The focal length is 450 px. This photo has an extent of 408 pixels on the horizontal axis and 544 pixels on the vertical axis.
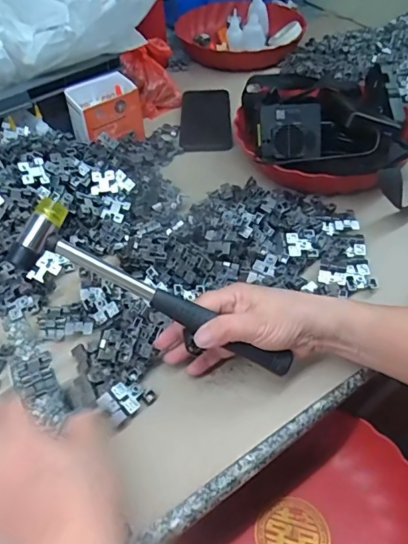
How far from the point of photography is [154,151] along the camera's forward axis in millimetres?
648

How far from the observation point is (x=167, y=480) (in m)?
0.393

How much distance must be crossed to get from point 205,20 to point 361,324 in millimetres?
847

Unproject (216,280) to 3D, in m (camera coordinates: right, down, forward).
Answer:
(0.013, 0.009, 0.484)

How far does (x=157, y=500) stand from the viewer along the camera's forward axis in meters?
0.382

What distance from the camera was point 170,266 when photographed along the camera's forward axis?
49.6cm

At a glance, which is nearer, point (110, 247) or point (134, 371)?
point (134, 371)

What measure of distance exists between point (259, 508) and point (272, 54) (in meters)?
0.724

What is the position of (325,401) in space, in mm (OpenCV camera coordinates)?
(108, 115, 412)

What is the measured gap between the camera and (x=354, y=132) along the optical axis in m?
0.566

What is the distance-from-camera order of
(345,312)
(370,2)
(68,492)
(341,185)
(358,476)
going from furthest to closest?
(370,2), (341,185), (358,476), (345,312), (68,492)

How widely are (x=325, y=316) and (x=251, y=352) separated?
0.069 meters

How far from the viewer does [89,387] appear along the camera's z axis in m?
0.409

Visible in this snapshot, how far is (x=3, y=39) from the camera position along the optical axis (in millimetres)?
528

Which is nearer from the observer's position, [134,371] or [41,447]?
[41,447]

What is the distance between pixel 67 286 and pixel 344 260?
0.305m

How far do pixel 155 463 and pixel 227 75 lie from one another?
687mm

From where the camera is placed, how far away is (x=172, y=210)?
1.825 feet

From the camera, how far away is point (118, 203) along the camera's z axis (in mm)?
555

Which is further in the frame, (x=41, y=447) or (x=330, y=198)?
(x=330, y=198)

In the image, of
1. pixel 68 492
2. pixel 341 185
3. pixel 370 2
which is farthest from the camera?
pixel 370 2

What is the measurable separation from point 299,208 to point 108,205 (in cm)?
23.9

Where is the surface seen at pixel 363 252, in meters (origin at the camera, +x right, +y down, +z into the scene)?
(0.180, -0.022, 0.514)
